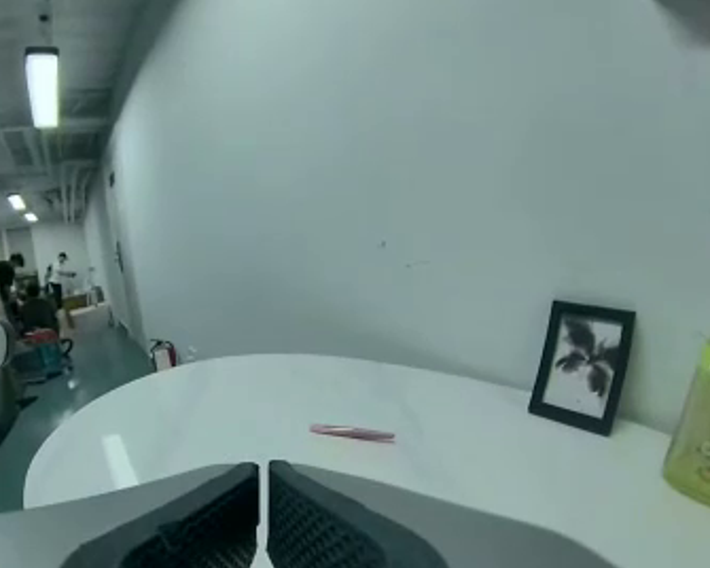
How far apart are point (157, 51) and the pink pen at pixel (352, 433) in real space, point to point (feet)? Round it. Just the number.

7

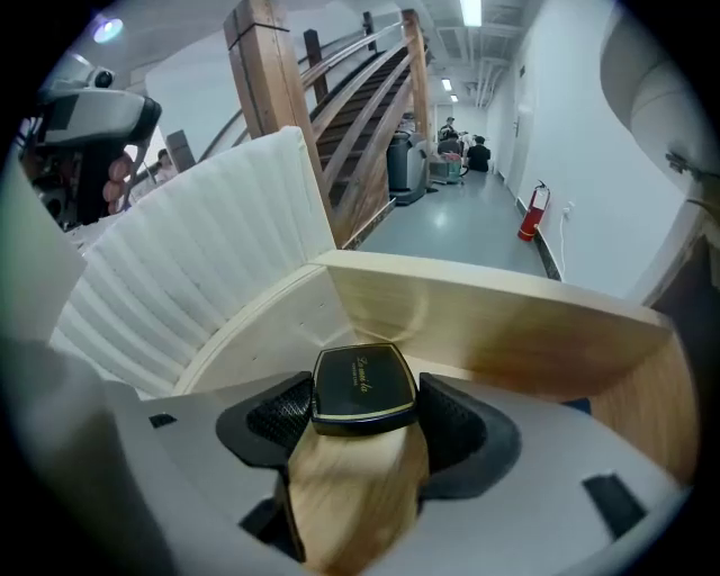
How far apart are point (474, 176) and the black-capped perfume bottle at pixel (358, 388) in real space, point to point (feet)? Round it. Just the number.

13

